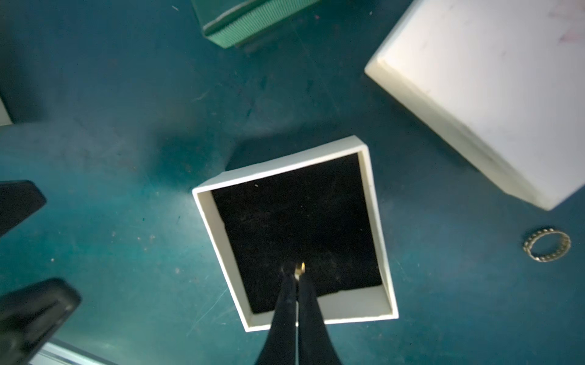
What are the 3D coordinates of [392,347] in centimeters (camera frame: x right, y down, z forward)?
(7.3, 11.5, 14.7)

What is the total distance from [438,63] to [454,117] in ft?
0.065

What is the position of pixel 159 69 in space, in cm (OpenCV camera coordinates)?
(-7.8, -5.9, 12.1)

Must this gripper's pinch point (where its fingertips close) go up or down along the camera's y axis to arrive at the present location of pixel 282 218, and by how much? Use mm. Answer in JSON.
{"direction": "up", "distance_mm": 29}

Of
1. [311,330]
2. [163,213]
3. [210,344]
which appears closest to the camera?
[311,330]

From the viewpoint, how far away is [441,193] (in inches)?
4.60

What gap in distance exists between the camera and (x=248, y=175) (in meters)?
0.102

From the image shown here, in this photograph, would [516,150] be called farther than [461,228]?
No

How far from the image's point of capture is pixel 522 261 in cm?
12.0

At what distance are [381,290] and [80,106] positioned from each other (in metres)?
0.214

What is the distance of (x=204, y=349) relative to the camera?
0.174 metres

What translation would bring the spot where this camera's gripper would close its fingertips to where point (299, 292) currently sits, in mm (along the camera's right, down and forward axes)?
(3, -8, -14)

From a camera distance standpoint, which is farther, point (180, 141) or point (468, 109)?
point (180, 141)

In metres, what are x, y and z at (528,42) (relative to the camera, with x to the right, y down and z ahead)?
(0.079, -0.041, 0.068)

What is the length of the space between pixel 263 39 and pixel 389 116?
7.8 cm

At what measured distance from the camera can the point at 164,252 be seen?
15.4 centimetres

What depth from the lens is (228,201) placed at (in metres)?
0.113

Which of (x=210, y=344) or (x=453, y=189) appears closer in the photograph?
(x=453, y=189)

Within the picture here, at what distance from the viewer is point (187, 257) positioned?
0.152 metres

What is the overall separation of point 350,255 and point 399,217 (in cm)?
3.9

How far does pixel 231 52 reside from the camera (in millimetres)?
114

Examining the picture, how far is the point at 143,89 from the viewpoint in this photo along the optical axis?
126mm

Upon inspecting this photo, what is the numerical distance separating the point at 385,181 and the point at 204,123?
0.371ft

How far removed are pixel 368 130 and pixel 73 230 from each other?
22.9 cm

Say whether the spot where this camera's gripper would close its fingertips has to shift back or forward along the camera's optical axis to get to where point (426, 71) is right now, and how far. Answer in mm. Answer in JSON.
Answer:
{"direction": "back", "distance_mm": 22}

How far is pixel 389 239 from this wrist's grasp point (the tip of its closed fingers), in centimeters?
7.0

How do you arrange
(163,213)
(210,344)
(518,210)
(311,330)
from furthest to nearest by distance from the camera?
(210,344) > (163,213) > (518,210) > (311,330)
